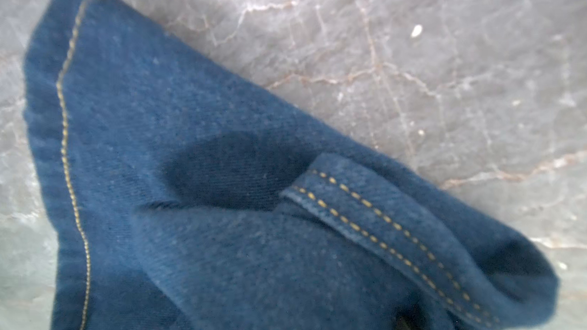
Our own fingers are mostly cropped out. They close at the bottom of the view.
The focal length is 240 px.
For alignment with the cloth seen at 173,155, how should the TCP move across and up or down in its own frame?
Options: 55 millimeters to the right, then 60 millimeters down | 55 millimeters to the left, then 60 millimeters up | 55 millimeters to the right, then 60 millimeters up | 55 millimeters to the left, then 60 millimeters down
55 millimeters to the left, then 60 millimeters up

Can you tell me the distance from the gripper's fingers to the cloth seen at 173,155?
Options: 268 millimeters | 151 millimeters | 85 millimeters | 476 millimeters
85 millimeters

